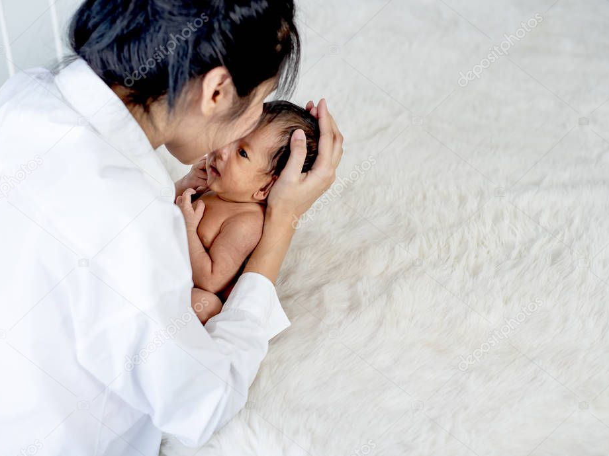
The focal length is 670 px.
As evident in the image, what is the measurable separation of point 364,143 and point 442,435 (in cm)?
68

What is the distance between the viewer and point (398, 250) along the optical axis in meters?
1.11

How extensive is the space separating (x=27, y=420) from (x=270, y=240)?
43 centimetres

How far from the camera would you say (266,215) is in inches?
43.4

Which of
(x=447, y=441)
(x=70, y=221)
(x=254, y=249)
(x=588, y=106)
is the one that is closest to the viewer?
(x=70, y=221)

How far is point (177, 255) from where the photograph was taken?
785mm

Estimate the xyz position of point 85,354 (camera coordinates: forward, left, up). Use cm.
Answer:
(77, 25, -15)

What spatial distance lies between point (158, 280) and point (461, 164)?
75 centimetres

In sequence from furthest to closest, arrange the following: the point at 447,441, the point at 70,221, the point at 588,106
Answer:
the point at 588,106
the point at 447,441
the point at 70,221

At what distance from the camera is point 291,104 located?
1.13 metres

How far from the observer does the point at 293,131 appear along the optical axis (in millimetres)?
1094

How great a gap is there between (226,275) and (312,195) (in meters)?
0.19

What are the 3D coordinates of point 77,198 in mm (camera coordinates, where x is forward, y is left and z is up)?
(737, 251, 32)

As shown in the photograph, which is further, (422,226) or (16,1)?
(16,1)

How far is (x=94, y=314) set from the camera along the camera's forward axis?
29.8 inches

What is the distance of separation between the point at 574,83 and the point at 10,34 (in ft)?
4.54

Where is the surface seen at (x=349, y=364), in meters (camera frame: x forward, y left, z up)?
(0.95, -0.06, -0.19)

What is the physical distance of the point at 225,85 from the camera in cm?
79

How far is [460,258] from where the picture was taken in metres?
1.10

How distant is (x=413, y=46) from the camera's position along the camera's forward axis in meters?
1.66

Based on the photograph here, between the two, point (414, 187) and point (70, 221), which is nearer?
point (70, 221)

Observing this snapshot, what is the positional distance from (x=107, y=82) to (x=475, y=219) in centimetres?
67

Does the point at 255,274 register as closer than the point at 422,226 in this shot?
Yes
